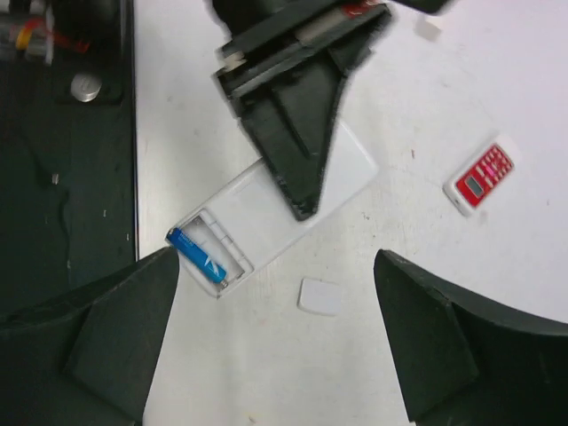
Input: Seen from the camera, which is farther off, the white remote control located at (266, 220) or the point at (325, 396)?
Output: The point at (325, 396)
Input: Seen from the camera, which is farther off, the point at (535, 202) or the point at (311, 115)?
Output: The point at (535, 202)
Input: Seen from the camera, which is farther off, the point at (319, 96) or the point at (351, 277)?
Output: The point at (351, 277)
Input: Seen from the camera, which is farther off, the point at (159, 121) or the point at (182, 256)?
Output: The point at (159, 121)
Input: Give an estimate of the distance between the white remote control located at (266, 220) and the point at (319, 96).
Output: Around 0.077 meters
Input: In three-dimensional space, how far apart are the point at (311, 115) and the point at (325, 396)?
Output: Around 0.320 meters
